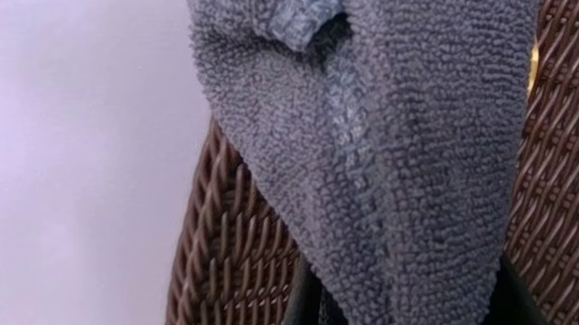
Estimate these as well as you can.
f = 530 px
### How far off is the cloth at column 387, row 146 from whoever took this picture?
5.5 centimeters.

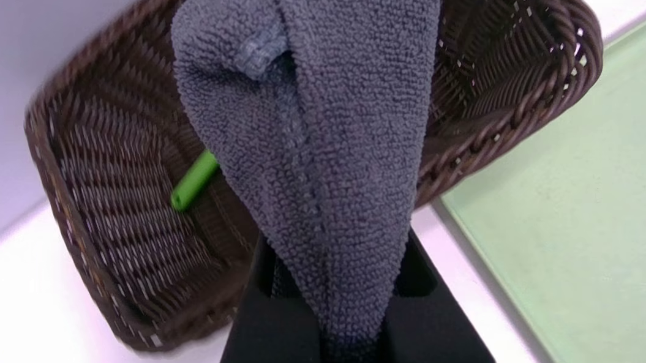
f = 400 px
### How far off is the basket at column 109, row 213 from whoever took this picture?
26.0 centimeters.

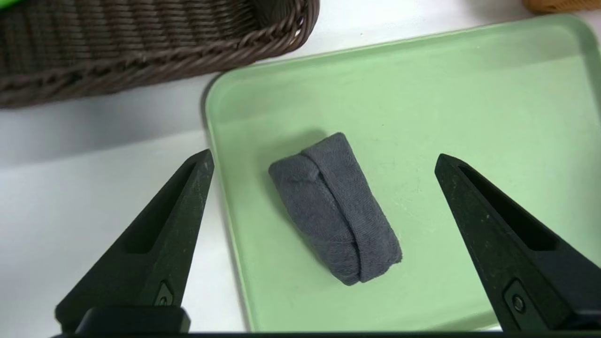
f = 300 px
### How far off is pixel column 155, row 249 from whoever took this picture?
7.5 centimeters.

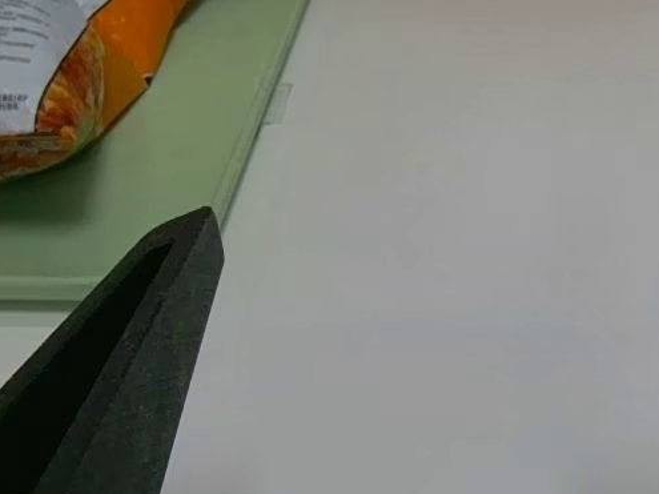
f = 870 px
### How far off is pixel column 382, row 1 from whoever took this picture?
42.4 centimeters.

